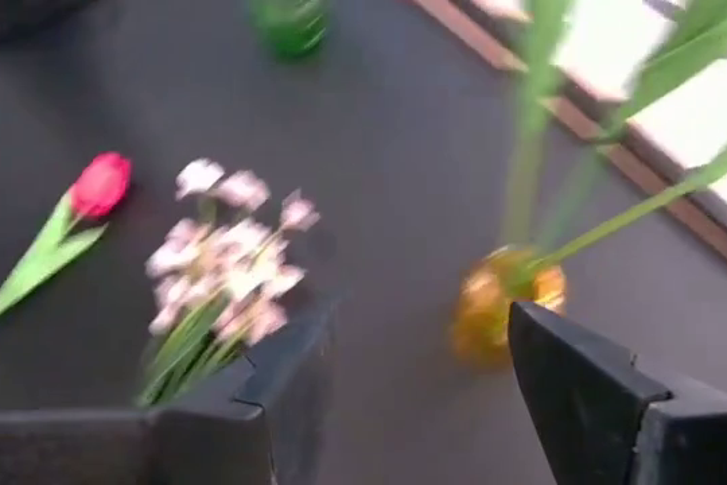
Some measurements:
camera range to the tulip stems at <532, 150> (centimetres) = 37
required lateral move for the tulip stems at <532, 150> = right
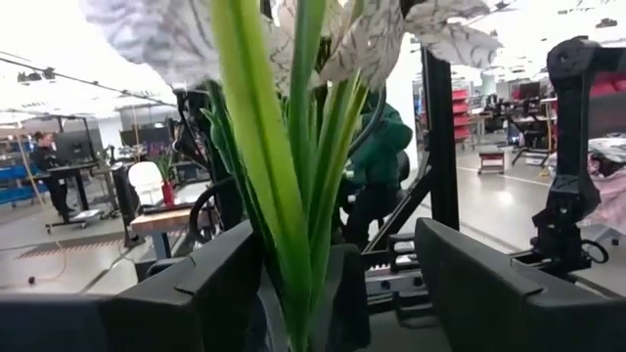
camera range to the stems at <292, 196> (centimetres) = 9
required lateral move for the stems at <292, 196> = left
